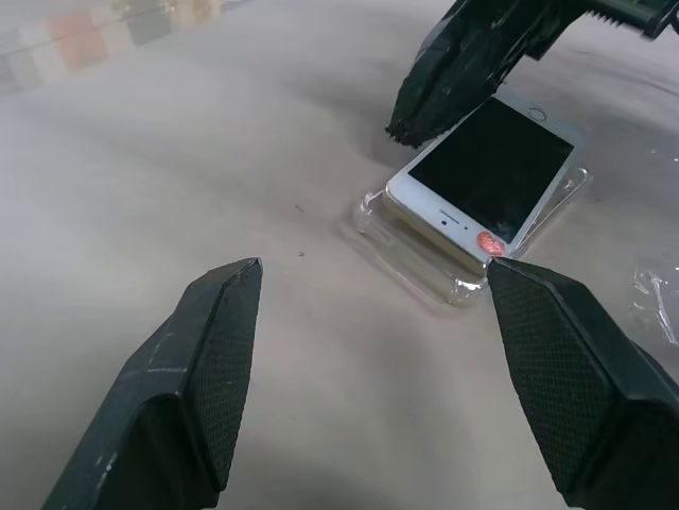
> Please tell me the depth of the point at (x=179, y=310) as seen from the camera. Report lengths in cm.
7.1 centimeters
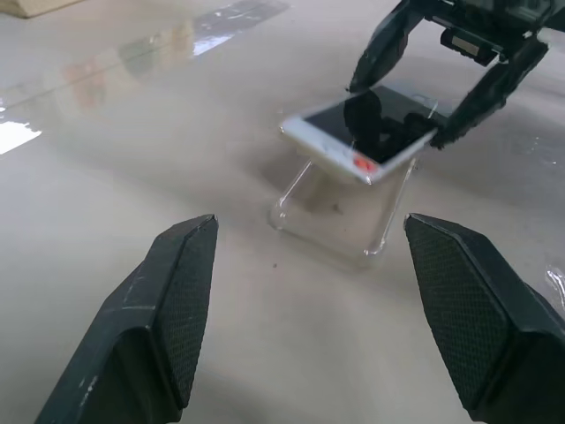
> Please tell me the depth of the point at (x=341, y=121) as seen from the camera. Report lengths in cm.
19.0 centimeters
